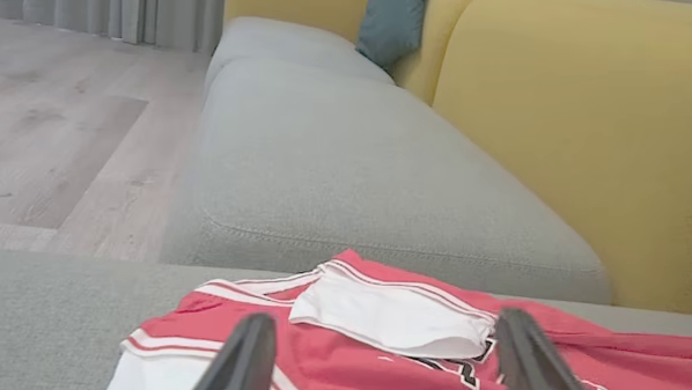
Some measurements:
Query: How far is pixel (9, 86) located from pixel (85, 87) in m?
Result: 0.27 meters
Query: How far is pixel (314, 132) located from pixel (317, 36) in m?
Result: 1.45 meters
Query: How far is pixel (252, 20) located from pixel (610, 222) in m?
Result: 2.00 meters
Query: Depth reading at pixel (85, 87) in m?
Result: 2.34 meters
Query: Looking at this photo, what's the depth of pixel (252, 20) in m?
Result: 2.49 meters
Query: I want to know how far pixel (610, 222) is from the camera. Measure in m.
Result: 0.80 meters
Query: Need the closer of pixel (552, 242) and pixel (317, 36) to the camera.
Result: Pixel (552, 242)
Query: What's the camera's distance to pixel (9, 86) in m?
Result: 2.15 meters
